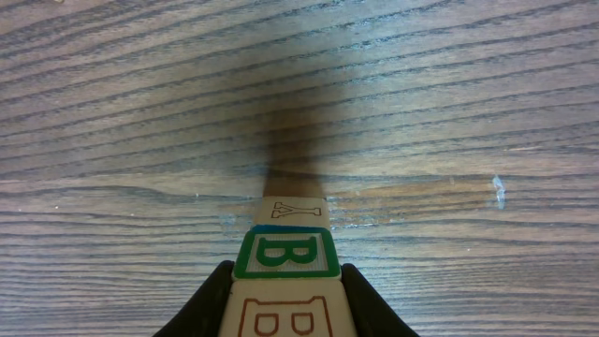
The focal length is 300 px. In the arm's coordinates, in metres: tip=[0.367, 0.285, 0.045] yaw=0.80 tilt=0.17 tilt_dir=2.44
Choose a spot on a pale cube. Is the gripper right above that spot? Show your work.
Pale cube: at (291, 316)
Where the gripper would land: (298, 214)
Error right in the image: about -0.001 m
Error up in the image: about 0.006 m (as if seen from straight overhead; perspective puts the point's pixel below the landing spot)
Image right, in the arm's axes = (cos(yaw), sin(yaw)) = (cos(0.80), sin(0.80)) = (0.697, 0.717)
Image up, in the arm's axes = (-sin(yaw), cos(yaw)) = (-0.717, 0.697)
Move = error right * image right + error up * image up = -0.001 * (0.697, 0.717) + 0.006 * (-0.717, 0.697) = (-0.005, 0.003) m
Goal = tip + move = (0.367, 0.285) + (-0.005, 0.003) = (0.362, 0.288) m
Distance to move = sqrt((-0.005)^2 + 0.003^2) = 0.006 m
Lined up (within 0.02 m)? 0.006 < 0.02, so yes
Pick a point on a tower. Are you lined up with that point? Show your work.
Tower: at (284, 255)
Where the gripper would land: (298, 214)
Error right in the image: about -0.003 m
Error up in the image: about 0.009 m (as if seen from straight overhead; perspective puts the point's pixel below the landing spot)
Image right, in the arm's axes = (cos(yaw), sin(yaw)) = (cos(0.80), sin(0.80)) = (0.697, 0.717)
Image up, in the arm's axes = (-sin(yaw), cos(yaw)) = (-0.717, 0.697)
Move = error right * image right + error up * image up = -0.003 * (0.697, 0.717) + 0.009 * (-0.717, 0.697) = (-0.009, 0.004) m
Goal = tip + move = (0.367, 0.285) + (-0.009, 0.004) = (0.358, 0.289) m
Distance to move = sqrt((-0.009)^2 + 0.004^2) = 0.010 m
Lined up (within 0.02 m)? 0.010 < 0.02, so yes
